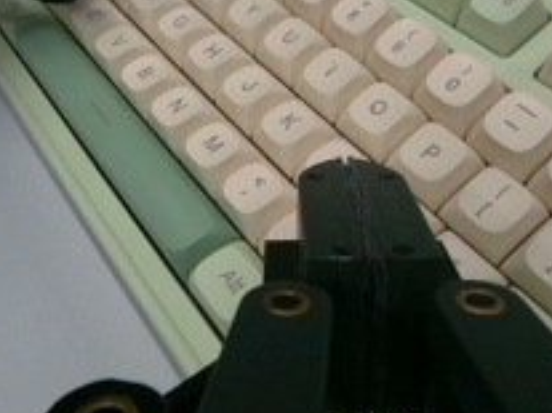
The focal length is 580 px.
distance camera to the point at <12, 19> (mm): 205
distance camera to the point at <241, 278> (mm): 135
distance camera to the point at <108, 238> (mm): 157
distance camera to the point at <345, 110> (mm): 152
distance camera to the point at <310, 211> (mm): 87
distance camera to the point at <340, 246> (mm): 77
